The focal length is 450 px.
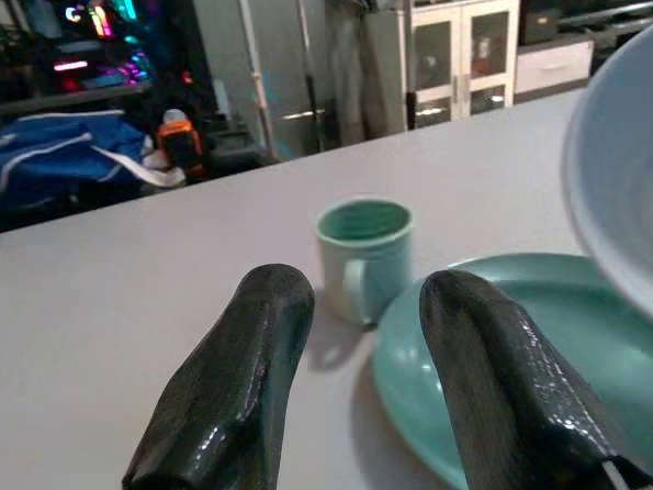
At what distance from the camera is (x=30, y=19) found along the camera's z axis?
1105 mm

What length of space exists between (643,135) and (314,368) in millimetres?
242

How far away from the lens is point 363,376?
31.0 cm

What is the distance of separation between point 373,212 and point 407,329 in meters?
0.12

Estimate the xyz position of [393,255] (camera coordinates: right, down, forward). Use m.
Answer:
(0.050, 0.008, 0.335)

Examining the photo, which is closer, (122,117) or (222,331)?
(222,331)

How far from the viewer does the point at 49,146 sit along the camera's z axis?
2.399 ft

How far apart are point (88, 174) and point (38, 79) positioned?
0.62m

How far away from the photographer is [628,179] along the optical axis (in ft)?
0.69

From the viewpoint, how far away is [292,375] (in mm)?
92

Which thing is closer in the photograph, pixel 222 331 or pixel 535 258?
pixel 222 331

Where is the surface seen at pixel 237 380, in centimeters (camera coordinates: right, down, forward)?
(-1.2, 1.9, 6.2)

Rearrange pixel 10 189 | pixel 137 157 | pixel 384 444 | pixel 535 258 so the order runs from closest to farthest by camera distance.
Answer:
1. pixel 384 444
2. pixel 535 258
3. pixel 10 189
4. pixel 137 157

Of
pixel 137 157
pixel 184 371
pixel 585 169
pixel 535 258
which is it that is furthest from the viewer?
pixel 137 157

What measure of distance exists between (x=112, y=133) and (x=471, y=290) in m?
0.91

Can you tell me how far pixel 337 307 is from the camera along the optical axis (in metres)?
0.36

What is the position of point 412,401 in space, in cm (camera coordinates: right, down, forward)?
(5.1, 9.2, 26.2)

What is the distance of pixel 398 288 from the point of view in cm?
35.1

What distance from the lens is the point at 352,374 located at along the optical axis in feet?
1.03

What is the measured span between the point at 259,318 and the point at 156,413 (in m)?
0.02

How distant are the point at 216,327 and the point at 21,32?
1.38m

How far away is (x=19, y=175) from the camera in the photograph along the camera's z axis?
72.5 cm

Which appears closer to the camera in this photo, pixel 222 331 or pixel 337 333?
pixel 222 331
